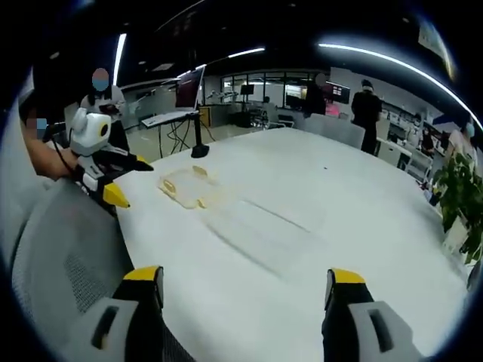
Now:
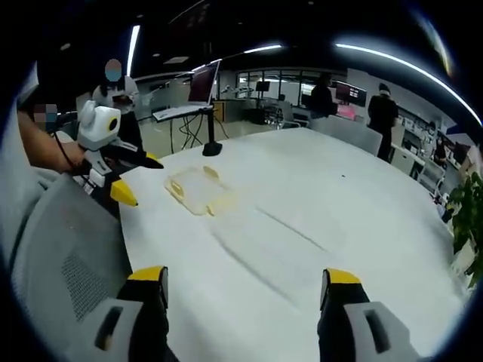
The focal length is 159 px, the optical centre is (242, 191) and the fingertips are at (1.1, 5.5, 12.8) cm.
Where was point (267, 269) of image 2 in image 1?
[257, 251]
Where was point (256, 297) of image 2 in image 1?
[248, 277]
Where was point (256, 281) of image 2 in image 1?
[248, 263]
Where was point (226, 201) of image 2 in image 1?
[216, 195]
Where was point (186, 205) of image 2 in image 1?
[179, 200]
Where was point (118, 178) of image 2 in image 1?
[111, 181]
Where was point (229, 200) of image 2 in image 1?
[219, 194]
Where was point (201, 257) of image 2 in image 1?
[195, 245]
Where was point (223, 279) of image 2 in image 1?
[216, 263]
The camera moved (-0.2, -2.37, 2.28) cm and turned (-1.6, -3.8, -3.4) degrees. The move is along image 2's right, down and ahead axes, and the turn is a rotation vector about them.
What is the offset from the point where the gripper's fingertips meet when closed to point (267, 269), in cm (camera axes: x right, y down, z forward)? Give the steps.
Match in image 1: (257, 251)
Lens distortion: too large to triangulate
Depth by eye ≈ 20.6 cm
Right of the camera ≈ 3.6 cm
Down from the camera ≈ 11.1 cm
Offset = (right, down, depth) - fingertips = (3.6, 11.1, 20.6) - (1.1, 5.5, 12.8) = (2.5, 5.6, 7.8) cm
Would closing now pinch that exact spot? no
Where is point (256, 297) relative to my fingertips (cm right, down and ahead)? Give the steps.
Match in image 1: (248, 277)
Lens distortion: too large to triangulate
Depth by eye ≈ 17.2 cm
Right of the camera ≈ 1.8 cm
Down from the camera ≈ 13.7 cm
Offset = (right, down, depth) - fingertips = (1.8, 13.7, 17.2) - (1.1, 5.5, 12.8) = (0.7, 8.2, 4.4) cm
Would closing now pinch that exact spot? no
